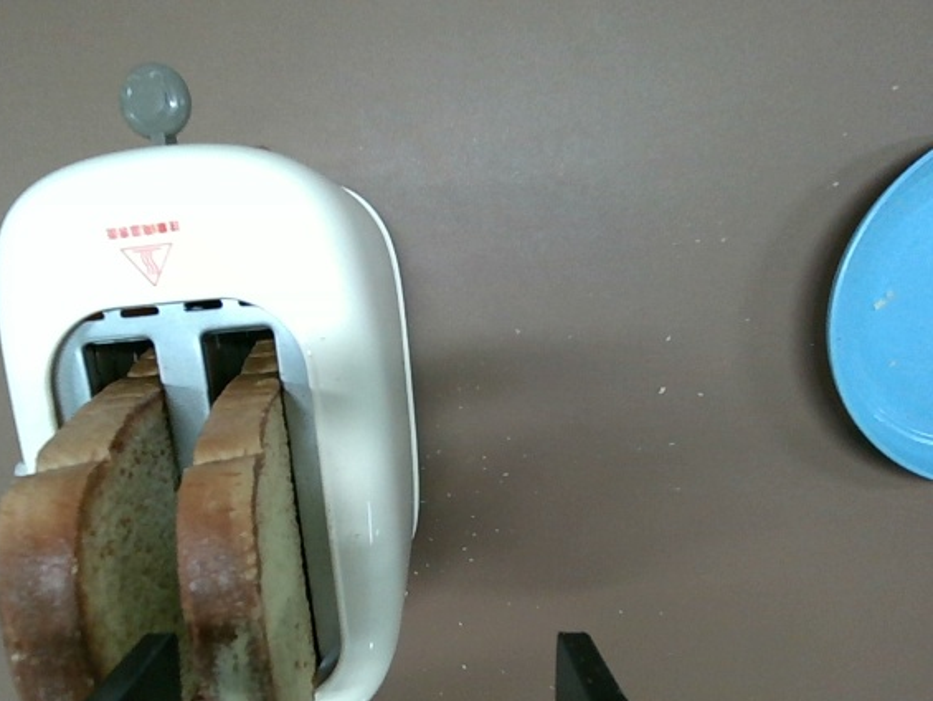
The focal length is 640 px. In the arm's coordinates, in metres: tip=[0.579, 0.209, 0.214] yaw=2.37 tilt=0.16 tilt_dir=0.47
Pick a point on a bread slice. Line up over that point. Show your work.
Bread slice: at (245, 599)
Where the gripper would land: (392, 523)
Error right in the image ≈ -0.028 m
Error up in the image ≈ 0.019 m (as if seen from straight overhead; perspective puts the point's pixel below the landing spot)
Image right, in the arm's axes = (cos(yaw), sin(yaw)) = (cos(2.37), sin(2.37)) = (-0.717, 0.697)
Image up, in the arm's axes = (-sin(yaw), cos(yaw)) = (-0.697, -0.717)
Move = error right × image right + error up × image up = -0.028 × (-0.717, 0.697) + 0.019 × (-0.697, -0.717) = (0.007, -0.033) m
Target = tip + move = (0.579, 0.209) + (0.007, -0.033) = (0.586, 0.176) m
Length of the move = √(0.007² + (-0.033)²) = 0.034 m
Lined up already (within 0.02 m)? 0.034 ≥ 0.02, so no
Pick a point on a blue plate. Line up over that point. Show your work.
Blue plate: at (879, 326)
Where the gripper would land: (392, 523)
Error right in the image ≈ 0.260 m
Error up in the image ≈ 0.052 m
Image right, in the arm's axes = (cos(yaw), sin(yaw)) = (cos(2.37), sin(2.37)) = (-0.717, 0.697)
Image up, in the arm's axes = (-sin(yaw), cos(yaw)) = (-0.697, -0.717)
Move = error right × image right + error up × image up = 0.260 × (-0.717, 0.697) + 0.052 × (-0.697, -0.717) = (-0.223, 0.144) m
Target = tip + move = (0.579, 0.209) + (-0.223, 0.144) = (0.356, 0.353) m
Length of the move = √((-0.223)² + 0.144²) = 0.265 m
Lined up already (within 0.02 m)? 0.265 ≥ 0.02, so no
